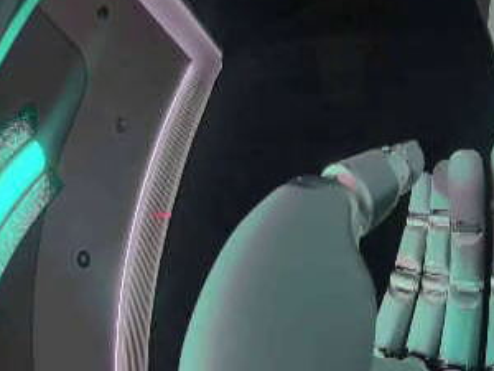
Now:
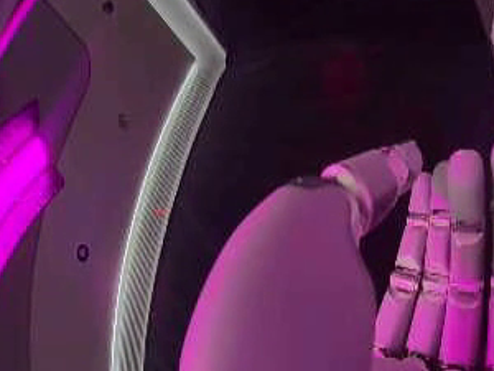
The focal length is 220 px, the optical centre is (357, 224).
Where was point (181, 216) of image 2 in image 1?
[181, 218]
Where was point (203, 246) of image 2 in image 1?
[203, 247]
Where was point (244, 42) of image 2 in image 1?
[240, 41]
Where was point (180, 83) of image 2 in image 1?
[177, 85]
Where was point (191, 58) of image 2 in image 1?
[187, 60]
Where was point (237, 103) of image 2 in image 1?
[235, 102]
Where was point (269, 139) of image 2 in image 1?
[267, 137]
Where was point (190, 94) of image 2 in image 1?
[187, 96]
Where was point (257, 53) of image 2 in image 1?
[254, 52]
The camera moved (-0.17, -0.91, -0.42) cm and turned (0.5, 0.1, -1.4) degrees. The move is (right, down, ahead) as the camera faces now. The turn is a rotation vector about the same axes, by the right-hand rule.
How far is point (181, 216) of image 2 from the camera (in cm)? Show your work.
Same point in image 1: (181, 218)
Lens distortion: too large to triangulate
Estimated depth ≈ 117.0 cm
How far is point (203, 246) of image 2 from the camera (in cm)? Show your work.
Same point in image 1: (203, 247)
Lens distortion: too large to triangulate
Estimated depth ≈ 101.8 cm
